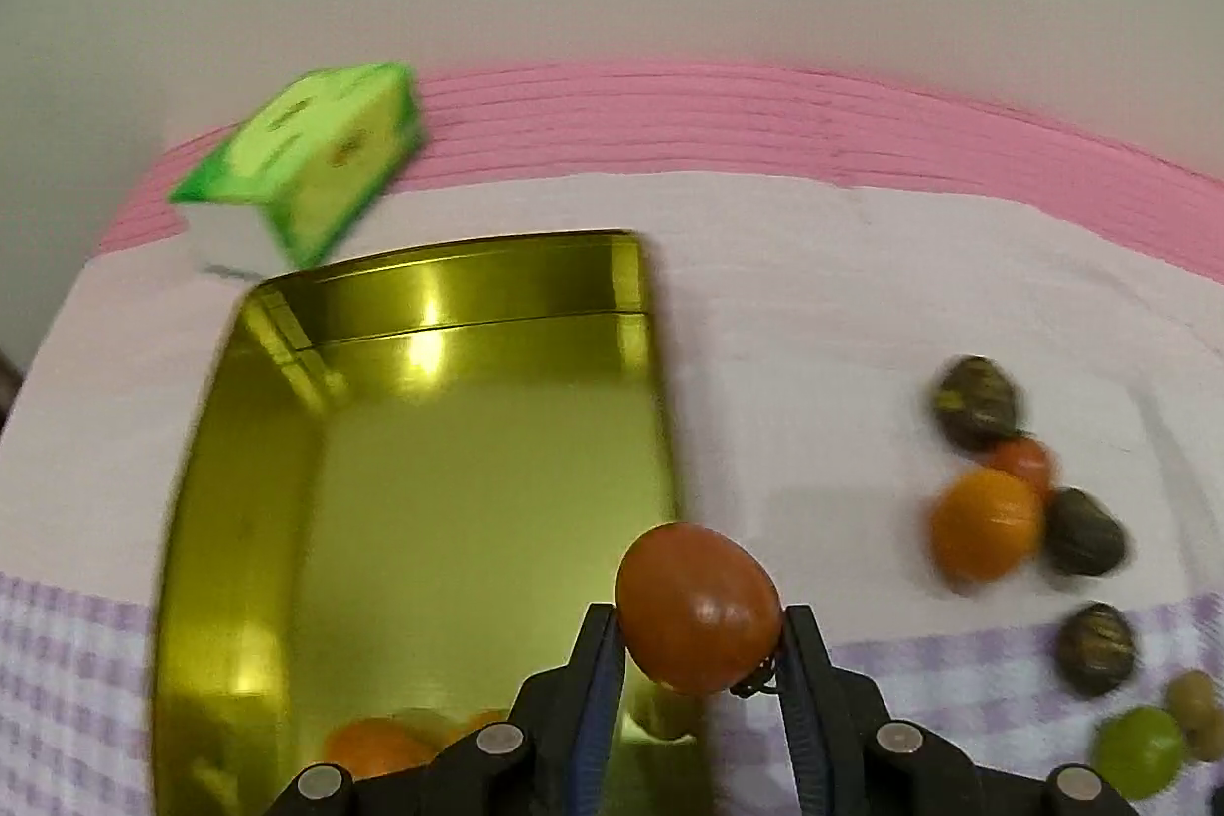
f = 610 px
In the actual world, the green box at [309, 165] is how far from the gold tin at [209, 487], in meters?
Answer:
0.165
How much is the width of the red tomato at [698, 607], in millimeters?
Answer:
35
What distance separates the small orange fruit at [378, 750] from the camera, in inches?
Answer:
5.7
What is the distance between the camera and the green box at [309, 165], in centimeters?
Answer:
22.6
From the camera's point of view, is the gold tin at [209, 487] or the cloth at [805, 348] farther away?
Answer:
cloth
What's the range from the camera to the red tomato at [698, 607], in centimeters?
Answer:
11.0
